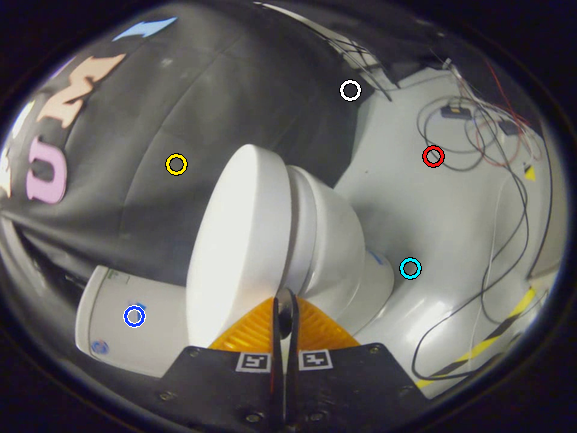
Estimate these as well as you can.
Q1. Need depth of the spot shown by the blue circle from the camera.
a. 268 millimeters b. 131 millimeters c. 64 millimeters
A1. a.

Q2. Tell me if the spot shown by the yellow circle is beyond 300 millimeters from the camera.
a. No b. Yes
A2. b.

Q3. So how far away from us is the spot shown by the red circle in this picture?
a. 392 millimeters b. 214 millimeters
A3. a.

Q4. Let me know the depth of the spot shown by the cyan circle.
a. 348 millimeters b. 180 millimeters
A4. a.

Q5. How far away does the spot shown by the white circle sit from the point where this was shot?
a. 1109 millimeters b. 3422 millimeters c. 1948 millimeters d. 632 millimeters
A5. d.

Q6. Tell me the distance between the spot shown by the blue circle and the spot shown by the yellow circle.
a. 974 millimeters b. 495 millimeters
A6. b.

